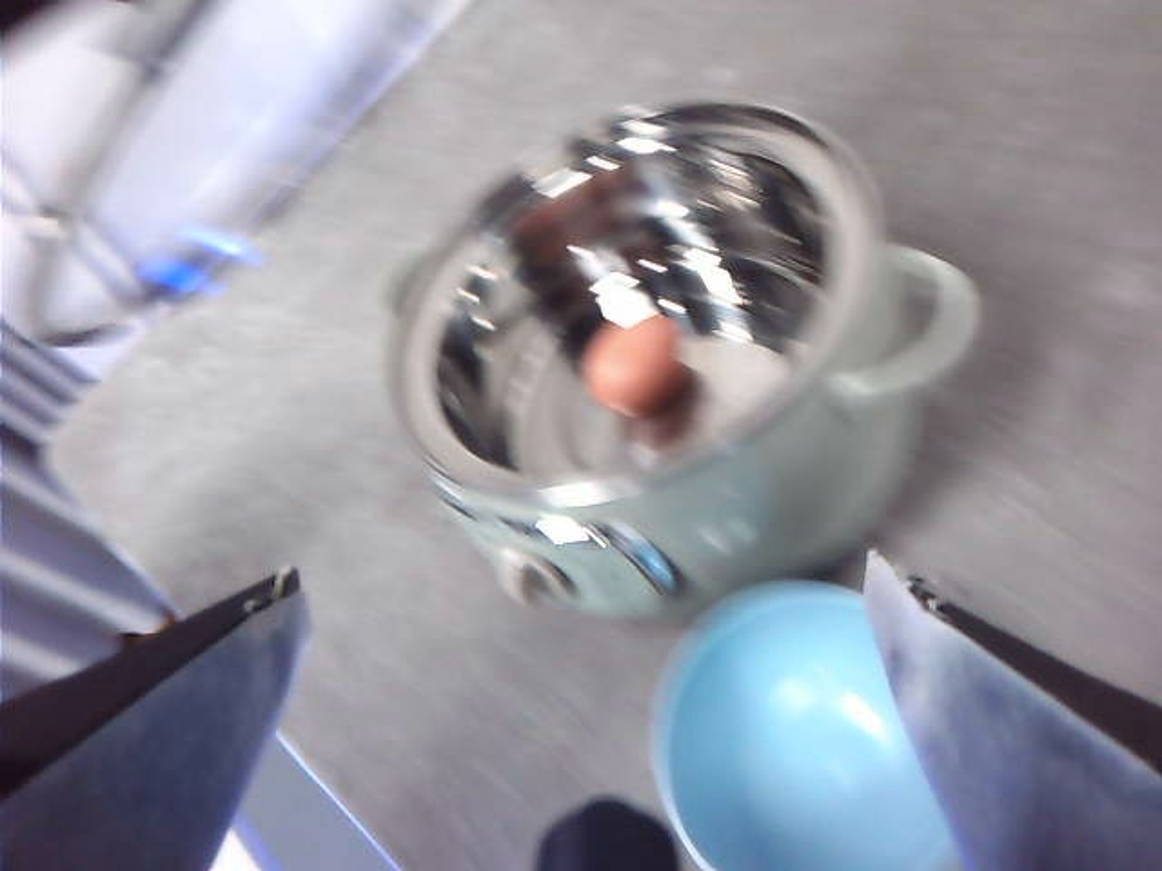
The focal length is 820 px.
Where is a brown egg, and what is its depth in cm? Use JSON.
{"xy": [636, 372], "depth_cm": 41.1}
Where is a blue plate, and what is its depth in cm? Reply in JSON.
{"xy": [785, 761], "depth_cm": 35.3}
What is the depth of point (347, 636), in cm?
49.9
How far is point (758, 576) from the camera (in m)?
0.36
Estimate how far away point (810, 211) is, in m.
0.37
